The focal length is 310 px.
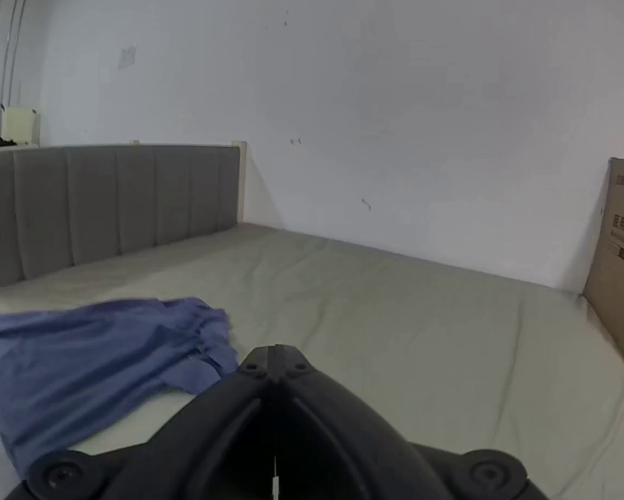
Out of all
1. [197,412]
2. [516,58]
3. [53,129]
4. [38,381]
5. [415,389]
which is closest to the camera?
[197,412]

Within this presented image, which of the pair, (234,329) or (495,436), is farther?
(234,329)

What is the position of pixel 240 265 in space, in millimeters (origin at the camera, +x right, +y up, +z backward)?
(-209, -47, -889)

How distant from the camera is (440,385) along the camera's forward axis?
1.513 ft

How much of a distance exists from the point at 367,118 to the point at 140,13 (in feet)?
5.673

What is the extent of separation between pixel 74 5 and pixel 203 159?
2.904 metres

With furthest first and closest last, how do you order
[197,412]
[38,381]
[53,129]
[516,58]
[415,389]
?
[53,129]
[516,58]
[415,389]
[38,381]
[197,412]

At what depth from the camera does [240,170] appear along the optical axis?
1320 millimetres

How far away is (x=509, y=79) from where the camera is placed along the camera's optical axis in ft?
2.695

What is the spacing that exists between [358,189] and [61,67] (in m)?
3.199

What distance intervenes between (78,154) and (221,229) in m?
0.707

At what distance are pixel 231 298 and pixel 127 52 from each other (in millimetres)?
1978

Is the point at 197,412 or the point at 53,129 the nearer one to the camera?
the point at 197,412

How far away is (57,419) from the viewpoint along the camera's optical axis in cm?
26.2

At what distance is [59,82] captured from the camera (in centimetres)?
204.9

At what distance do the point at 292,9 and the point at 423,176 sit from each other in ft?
2.981

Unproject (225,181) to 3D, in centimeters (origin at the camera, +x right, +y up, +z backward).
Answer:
(-36.2, 28.7, -124.2)

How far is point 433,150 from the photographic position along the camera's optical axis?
1012 mm

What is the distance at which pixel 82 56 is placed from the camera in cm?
179.6

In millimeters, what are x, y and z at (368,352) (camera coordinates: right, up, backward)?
(105, -188, -543)

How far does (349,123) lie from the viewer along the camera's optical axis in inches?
43.94

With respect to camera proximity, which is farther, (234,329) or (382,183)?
(382,183)

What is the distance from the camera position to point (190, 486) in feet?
0.156
